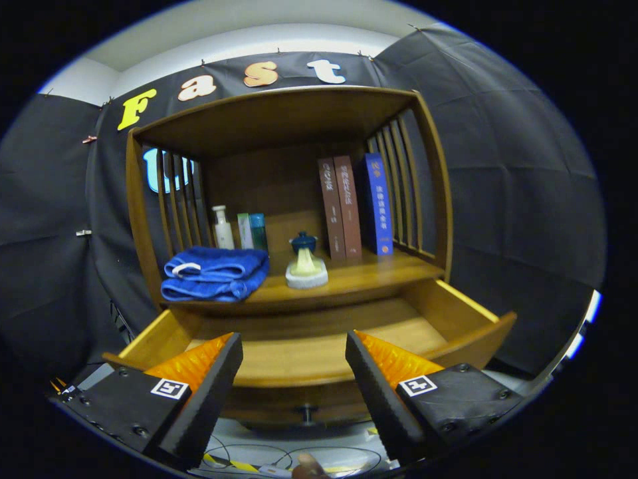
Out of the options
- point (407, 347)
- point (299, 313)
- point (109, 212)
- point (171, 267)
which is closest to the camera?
point (407, 347)

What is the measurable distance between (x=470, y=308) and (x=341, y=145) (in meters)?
0.602

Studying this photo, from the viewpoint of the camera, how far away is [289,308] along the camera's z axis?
46.6 cm

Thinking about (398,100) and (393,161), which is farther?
(393,161)

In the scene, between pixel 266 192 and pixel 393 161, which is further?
pixel 266 192

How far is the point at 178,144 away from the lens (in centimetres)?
38.5

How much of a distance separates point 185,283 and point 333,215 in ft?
1.145

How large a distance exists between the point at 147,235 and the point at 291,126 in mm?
409

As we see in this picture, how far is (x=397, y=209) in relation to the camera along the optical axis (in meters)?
0.510

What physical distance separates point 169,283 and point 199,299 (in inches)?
2.57

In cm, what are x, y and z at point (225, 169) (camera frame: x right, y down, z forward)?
(-28.6, -25.7, 60.7)

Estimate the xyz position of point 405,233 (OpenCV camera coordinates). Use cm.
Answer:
(21.7, -2.0, 51.9)

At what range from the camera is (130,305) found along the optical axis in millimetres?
913

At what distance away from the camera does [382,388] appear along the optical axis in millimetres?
67

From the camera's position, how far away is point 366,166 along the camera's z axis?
471 millimetres

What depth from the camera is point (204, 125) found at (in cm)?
33.1

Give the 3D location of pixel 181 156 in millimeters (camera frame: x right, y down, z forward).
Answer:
(-359, -266, 460)

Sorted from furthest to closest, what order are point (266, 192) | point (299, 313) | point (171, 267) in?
1. point (266, 192)
2. point (299, 313)
3. point (171, 267)

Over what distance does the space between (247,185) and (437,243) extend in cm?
54.4

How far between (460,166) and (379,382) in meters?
0.993

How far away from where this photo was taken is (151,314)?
0.983m

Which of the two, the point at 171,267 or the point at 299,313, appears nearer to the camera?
the point at 171,267

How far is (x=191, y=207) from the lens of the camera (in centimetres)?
51.1
